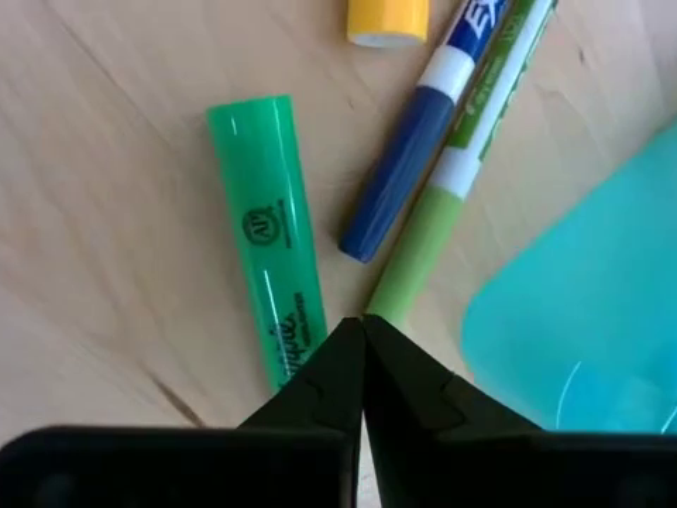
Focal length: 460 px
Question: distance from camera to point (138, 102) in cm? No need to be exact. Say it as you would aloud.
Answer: Nine centimetres.

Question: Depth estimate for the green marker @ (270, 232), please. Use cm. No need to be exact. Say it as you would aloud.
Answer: Ten centimetres.

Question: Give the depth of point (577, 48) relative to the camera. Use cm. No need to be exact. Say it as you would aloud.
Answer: Fourteen centimetres.

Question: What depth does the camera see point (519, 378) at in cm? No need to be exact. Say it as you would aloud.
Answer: Thirteen centimetres.

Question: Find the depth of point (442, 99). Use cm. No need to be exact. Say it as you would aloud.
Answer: Twelve centimetres.

